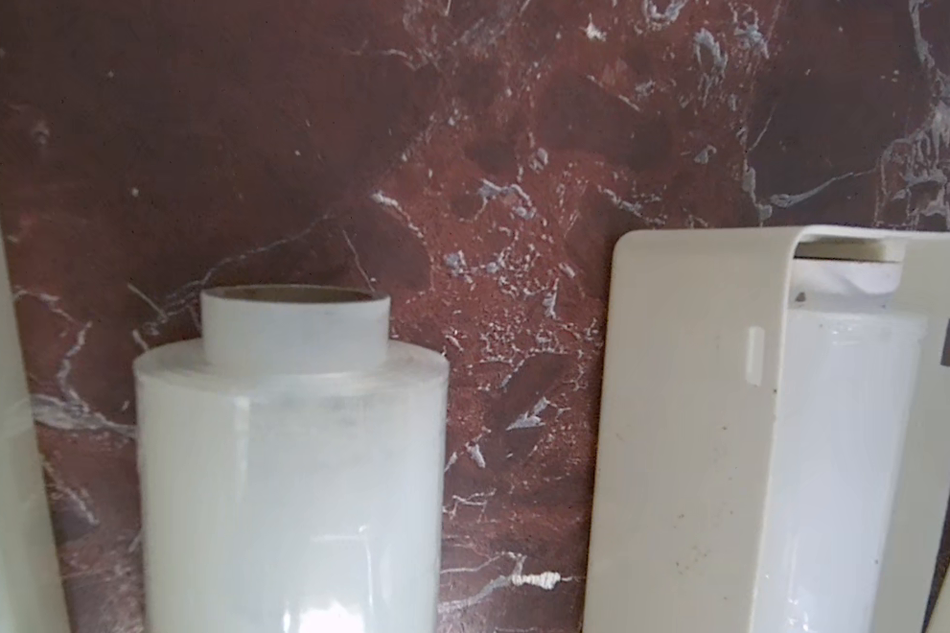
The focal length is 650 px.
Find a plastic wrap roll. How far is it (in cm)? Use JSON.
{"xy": [289, 410], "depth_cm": 11.6}
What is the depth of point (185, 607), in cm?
12.3
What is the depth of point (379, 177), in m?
0.176
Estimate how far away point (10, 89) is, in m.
0.139
